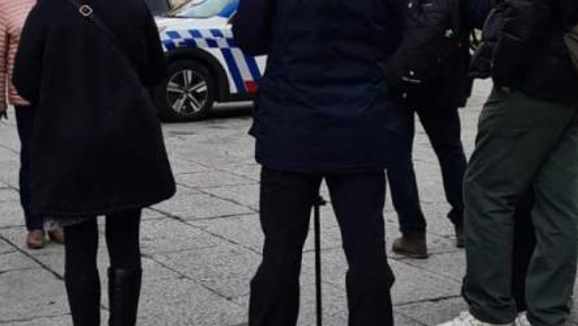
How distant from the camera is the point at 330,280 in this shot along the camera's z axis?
18.4 ft

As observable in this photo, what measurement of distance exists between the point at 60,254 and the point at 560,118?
2938 millimetres

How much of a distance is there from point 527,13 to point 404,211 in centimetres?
193

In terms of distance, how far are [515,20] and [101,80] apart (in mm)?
1509

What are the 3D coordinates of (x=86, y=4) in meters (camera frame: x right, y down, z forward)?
(-0.71, -0.56, 4.20)

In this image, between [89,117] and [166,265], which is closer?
[89,117]

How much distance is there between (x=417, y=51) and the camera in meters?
5.76

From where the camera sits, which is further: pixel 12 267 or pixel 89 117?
pixel 12 267

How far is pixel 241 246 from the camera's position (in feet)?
21.0

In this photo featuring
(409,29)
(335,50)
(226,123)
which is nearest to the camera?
(335,50)

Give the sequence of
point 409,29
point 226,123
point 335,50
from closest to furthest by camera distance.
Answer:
1. point 335,50
2. point 409,29
3. point 226,123

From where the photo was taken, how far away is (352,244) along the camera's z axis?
4.01 metres

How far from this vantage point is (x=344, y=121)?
12.7 ft

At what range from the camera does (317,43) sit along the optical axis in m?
3.86

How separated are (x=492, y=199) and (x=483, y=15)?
150cm

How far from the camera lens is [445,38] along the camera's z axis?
5793 millimetres

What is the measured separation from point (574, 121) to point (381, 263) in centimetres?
108

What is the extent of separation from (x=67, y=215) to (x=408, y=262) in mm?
2347

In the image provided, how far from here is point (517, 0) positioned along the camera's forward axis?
4347 millimetres

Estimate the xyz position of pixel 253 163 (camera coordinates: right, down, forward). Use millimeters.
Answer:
(-281, -1, 9396)

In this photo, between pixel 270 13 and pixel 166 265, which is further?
pixel 166 265

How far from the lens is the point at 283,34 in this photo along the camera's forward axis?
154 inches

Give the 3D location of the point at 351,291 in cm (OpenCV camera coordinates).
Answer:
(21, 43, 404)
